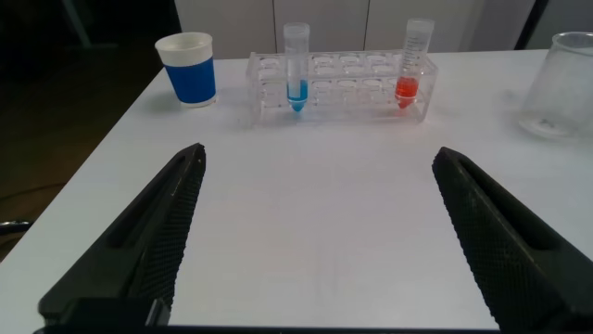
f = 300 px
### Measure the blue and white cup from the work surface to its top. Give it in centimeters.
9.1

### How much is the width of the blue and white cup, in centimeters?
6.2

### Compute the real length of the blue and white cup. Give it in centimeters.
10.8

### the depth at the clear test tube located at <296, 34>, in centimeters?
35.3

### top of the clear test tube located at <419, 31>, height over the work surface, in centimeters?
12.1

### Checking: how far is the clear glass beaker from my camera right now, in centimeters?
35.5

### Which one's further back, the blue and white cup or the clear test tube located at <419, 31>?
blue and white cup

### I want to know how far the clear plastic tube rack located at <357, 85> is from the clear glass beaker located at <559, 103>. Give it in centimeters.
23.9

